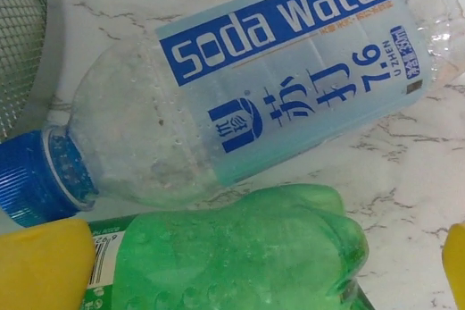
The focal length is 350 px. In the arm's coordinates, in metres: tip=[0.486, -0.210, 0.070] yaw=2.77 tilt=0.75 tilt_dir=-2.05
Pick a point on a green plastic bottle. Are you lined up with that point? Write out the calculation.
Green plastic bottle: at (257, 272)
Where the gripper would land if lowered straight down: (268, 240)
Offset right in the image ≈ -0.003 m
Offset up in the image ≈ -0.006 m
Image right, in the arm's axes = (cos(yaw), sin(yaw)) = (cos(2.77), sin(2.77)) = (-0.932, 0.363)
Image up, in the arm's axes = (-sin(yaw), cos(yaw)) = (-0.363, -0.932)
Move = offset right · image right + offset up · image up = -0.003 · (-0.932, 0.363) + (-0.006) · (-0.363, -0.932) = (0.005, 0.005) m
Goal = tip + move = (0.486, -0.210) + (0.005, 0.005) = (0.491, -0.205) m
Length of the move = √(0.005² + 0.005²) = 0.007 m
Lined up (within 0.02 m)? 0.007 < 0.02, so yes
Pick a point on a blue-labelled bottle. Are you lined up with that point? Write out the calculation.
Blue-labelled bottle: at (193, 105)
Where the gripper would land if lowered straight down: (268, 240)
Offset right in the image ≈ -0.022 m
Offset up in the image ≈ 0.038 m
Image right, in the arm's axes = (cos(yaw), sin(yaw)) = (cos(2.77), sin(2.77)) = (-0.932, 0.363)
Image up, in the arm's axes = (-sin(yaw), cos(yaw)) = (-0.363, -0.932)
Move = offset right · image right + offset up · image up = -0.022 · (-0.932, 0.363) + 0.038 · (-0.363, -0.932) = (0.007, -0.043) m
Goal = tip + move = (0.486, -0.210) + (0.007, -0.043) = (0.493, -0.253) m
Length of the move = √(0.007² + (-0.043)²) = 0.044 m
Lined up (within 0.02 m)? 0.044 ≥ 0.02, so no
